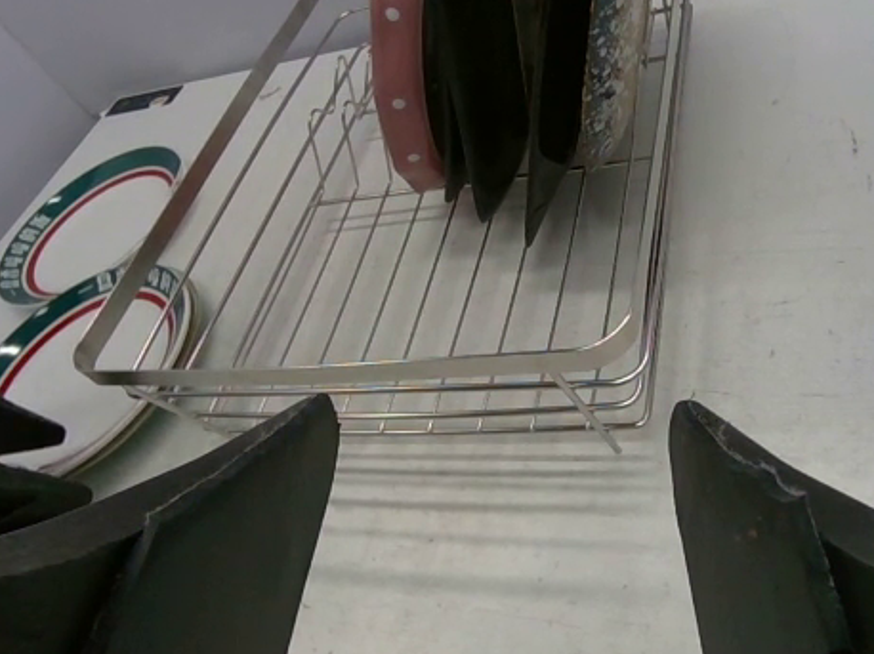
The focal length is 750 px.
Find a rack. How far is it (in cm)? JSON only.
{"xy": [365, 290], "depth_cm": 52.2}
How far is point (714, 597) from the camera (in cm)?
11.5
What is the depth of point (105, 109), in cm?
92.1
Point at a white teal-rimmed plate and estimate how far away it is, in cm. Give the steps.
Location: (88, 227)
Endpoints: (12, 302), (167, 147)
Apparent size = √((167 - 12)² + (302 - 147)²) = 219 px
Real size ≈ 19.7 cm
Depth = focal length · real size / apparent size = 750 · 19.7 / 219 = 67.5 cm
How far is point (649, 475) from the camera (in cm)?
36.6
